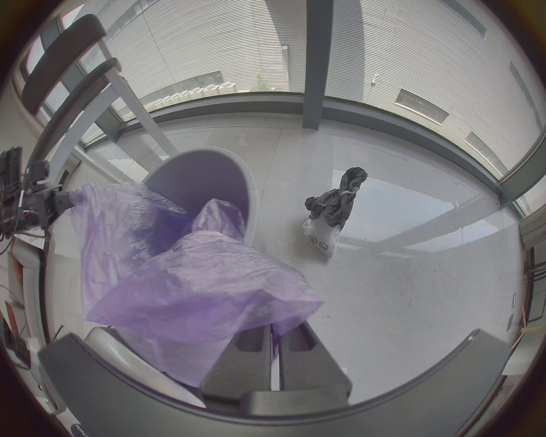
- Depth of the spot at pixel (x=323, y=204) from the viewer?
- Its depth is about 11.6 in.
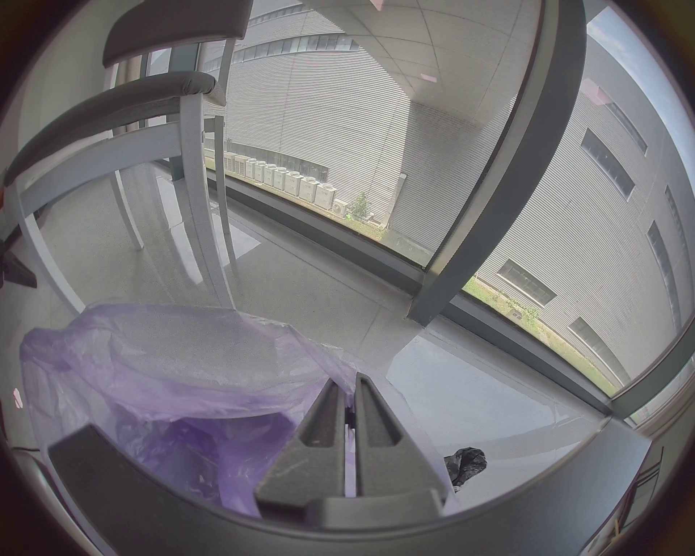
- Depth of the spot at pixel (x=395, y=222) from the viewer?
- Its depth is about 22.2 in.
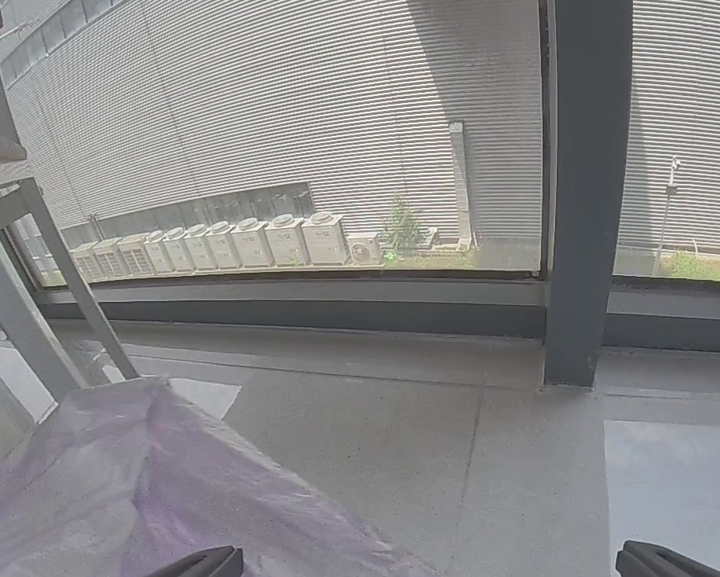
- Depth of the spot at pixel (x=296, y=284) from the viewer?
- Its depth is about 28.4 in.
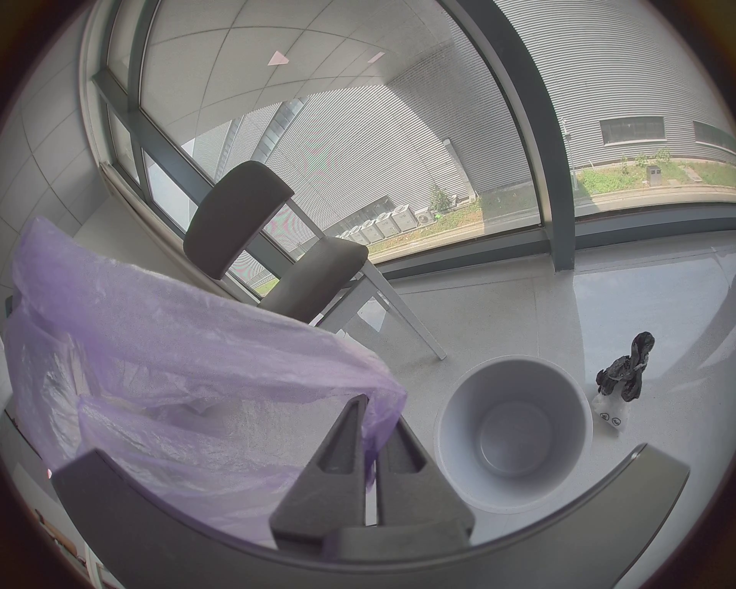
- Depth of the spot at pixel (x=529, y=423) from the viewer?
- Its depth is about 12.6 in.
